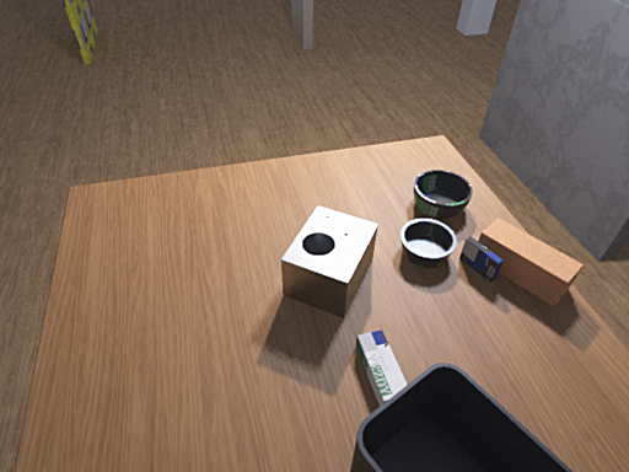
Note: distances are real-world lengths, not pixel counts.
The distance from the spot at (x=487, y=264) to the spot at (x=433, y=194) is 17.1cm.
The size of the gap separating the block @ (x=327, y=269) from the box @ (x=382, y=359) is 3.9cm.
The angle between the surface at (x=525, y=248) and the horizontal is 1°.
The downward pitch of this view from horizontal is 44°.
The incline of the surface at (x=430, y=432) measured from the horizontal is 0°.
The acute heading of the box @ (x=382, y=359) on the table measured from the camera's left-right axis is 74°.
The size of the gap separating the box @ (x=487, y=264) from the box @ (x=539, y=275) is 0.8cm.
